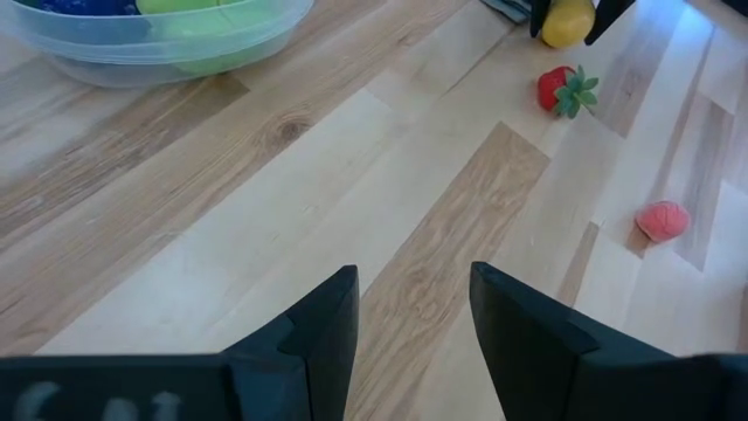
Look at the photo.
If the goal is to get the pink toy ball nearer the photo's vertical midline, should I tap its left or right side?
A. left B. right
B
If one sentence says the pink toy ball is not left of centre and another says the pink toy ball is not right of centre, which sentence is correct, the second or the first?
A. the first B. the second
A
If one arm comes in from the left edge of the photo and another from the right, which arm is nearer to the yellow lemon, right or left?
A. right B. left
A
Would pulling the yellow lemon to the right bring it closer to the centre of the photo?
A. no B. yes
A
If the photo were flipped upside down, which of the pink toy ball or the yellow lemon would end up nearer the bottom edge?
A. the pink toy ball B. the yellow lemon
B
